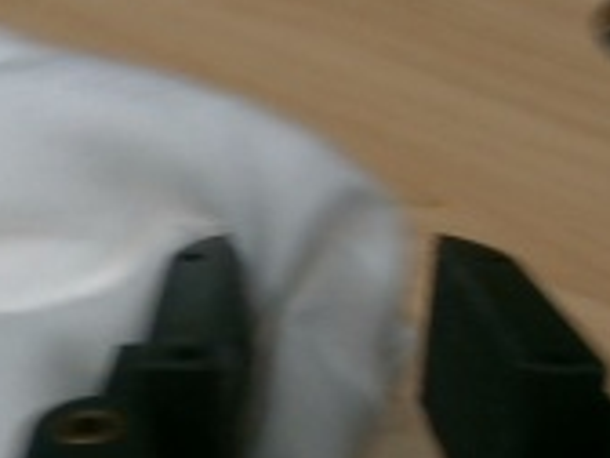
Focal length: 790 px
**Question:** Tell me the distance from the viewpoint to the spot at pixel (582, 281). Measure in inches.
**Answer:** About 8.1 in from the camera.

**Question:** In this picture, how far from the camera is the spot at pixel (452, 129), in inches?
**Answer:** I'd estimate 9.4 in.

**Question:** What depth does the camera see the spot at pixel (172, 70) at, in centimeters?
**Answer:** The camera is 25.0 cm from the spot at pixel (172, 70).

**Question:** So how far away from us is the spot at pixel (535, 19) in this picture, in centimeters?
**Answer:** Looks like 27.1 cm.

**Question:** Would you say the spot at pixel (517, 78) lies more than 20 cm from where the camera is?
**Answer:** yep

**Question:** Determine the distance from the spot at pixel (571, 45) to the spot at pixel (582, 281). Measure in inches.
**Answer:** 3.7 in or so.

